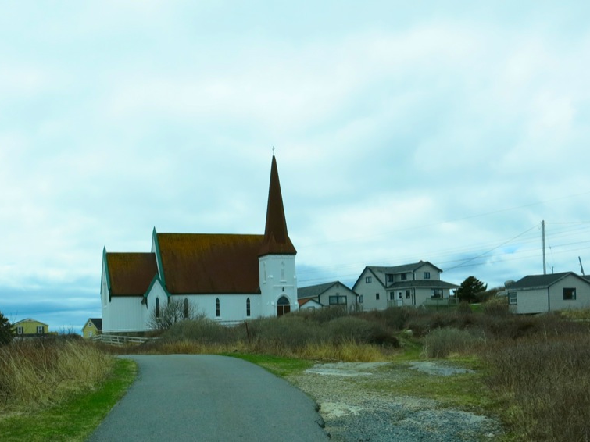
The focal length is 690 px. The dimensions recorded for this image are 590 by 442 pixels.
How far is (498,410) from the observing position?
1090 centimetres

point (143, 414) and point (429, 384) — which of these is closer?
point (143, 414)

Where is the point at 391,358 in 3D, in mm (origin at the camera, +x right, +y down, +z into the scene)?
(3805, 5420, 27026)

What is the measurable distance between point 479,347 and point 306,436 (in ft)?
47.8

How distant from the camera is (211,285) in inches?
2723

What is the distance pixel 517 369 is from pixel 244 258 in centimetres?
6069

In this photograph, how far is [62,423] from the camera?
10.6 m

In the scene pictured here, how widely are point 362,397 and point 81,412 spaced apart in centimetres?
513

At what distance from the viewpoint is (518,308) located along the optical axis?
64872 mm

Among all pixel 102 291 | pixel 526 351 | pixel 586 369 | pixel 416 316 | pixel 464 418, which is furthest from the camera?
pixel 102 291

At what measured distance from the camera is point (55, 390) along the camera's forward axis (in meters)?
13.3

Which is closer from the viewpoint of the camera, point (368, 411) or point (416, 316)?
point (368, 411)

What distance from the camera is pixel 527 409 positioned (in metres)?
9.57

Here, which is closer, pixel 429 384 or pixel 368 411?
pixel 368 411

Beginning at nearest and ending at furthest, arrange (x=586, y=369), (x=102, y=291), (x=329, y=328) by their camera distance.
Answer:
(x=586, y=369) → (x=329, y=328) → (x=102, y=291)

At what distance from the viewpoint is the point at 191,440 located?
30.4 feet

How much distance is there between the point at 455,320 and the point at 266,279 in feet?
87.4

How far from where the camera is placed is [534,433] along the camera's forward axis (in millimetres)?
8602

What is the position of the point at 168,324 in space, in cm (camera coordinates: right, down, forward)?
(-1080, 884, 5862)

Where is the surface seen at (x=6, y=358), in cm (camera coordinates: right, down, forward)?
(-628, 300, 1495)

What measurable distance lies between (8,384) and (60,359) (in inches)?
98.3

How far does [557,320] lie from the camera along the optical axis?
4058 centimetres

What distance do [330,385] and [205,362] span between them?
7.36 metres
